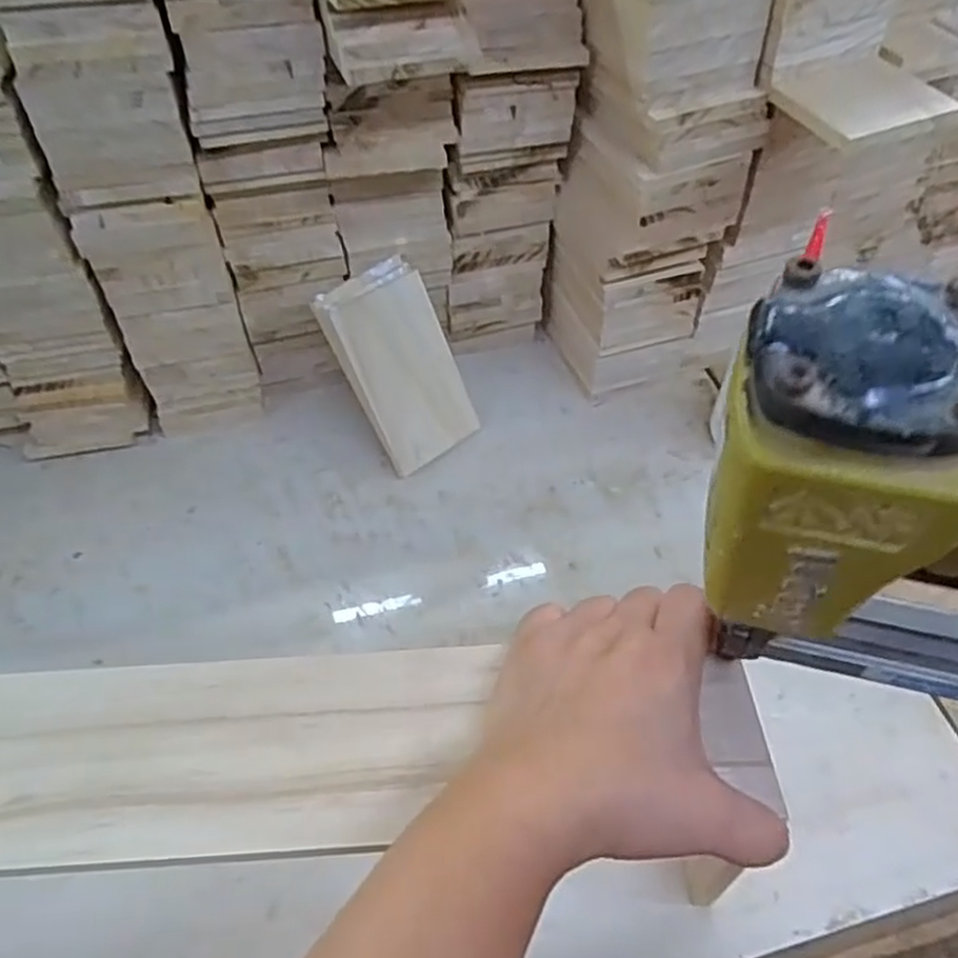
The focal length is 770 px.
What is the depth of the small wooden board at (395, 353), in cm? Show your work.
Edge pixels: (353, 277), (444, 452)
Actual size ≈ 14.0 cm
Apparent size = √((444 - 353)² + (452 - 277)²) = 197 px
Depth = focal length × actual size / apparent size = 770 × 14.0 / 197 = 54.7 cm
